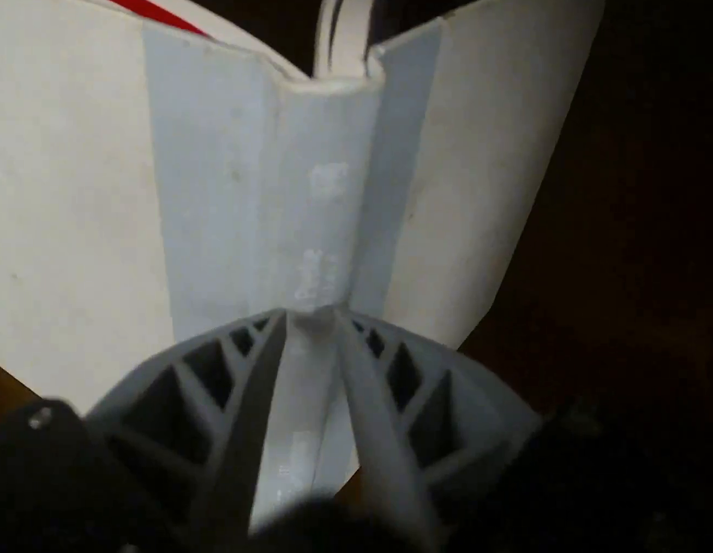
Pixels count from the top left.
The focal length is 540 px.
what is distance of pixel (x=672, y=319) to the camera
(in inches) A rough figure will do. Just the number.
=> 14
Is it pixel (x=636, y=67) or pixel (x=225, y=303) that's farther from the camera?
=> pixel (x=636, y=67)
Which object lies further away from the lens, pixel (x=205, y=84) or pixel (x=257, y=281)?
=> pixel (x=257, y=281)
Let me know the depth of pixel (x=663, y=281). (in inches) A rough figure will do. Just the number.
=> 14
Guess how far pixel (x=72, y=450) is from the lens. (in inches) A rough figure will do. Just the number.
=> 3
